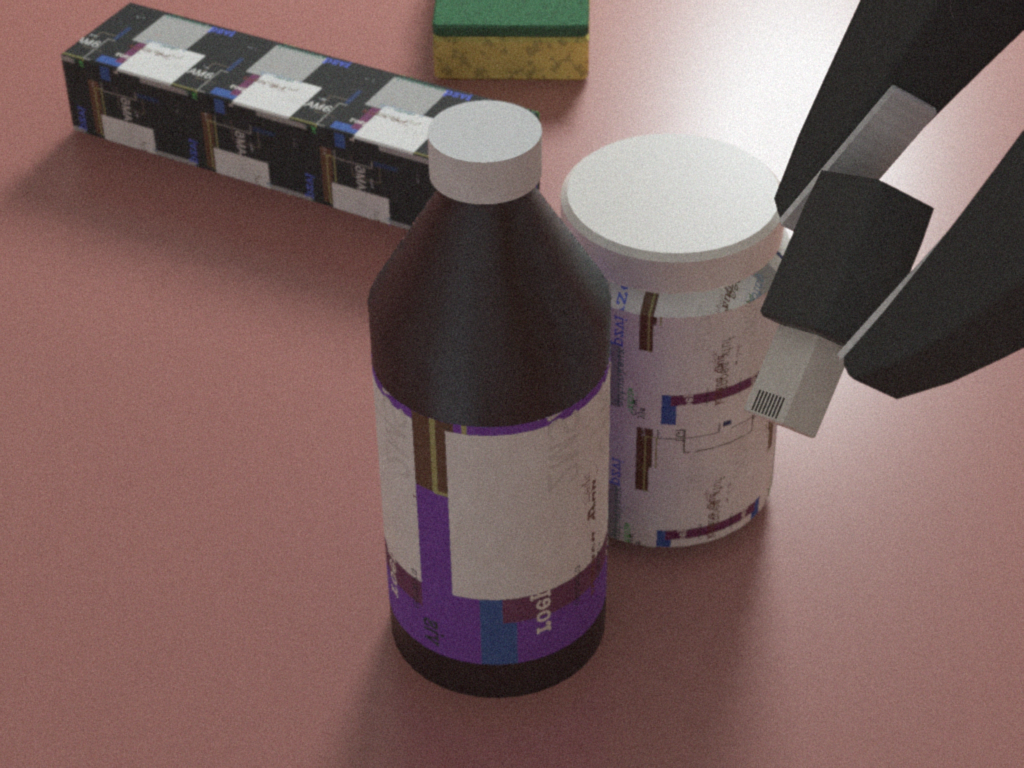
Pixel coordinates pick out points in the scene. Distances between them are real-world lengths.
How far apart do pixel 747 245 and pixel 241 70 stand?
30.9 centimetres

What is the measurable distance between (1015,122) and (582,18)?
0.618 feet

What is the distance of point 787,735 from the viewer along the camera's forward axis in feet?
2.072

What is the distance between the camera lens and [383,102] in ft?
2.753

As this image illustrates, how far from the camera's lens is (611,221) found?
63.1 cm

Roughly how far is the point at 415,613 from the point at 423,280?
0.119m

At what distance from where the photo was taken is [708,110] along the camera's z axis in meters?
0.902

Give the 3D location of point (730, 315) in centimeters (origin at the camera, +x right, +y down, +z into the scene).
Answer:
(6.5, -2.0, 63.1)

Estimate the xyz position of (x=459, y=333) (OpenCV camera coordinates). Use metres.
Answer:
(-0.014, -0.013, 0.564)

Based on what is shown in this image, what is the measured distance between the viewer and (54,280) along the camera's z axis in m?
0.814

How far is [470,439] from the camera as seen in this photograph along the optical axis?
57.9 cm

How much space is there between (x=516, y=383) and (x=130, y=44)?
0.376 metres

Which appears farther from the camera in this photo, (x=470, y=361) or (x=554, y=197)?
(x=554, y=197)

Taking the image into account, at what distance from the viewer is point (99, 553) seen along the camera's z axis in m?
0.697

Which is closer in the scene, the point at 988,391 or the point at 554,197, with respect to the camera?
the point at 988,391

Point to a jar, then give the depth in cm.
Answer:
(682, 328), 63.0 cm

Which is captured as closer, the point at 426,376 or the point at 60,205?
the point at 426,376

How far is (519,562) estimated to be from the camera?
609 millimetres

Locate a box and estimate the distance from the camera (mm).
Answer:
[259, 111], 837 mm
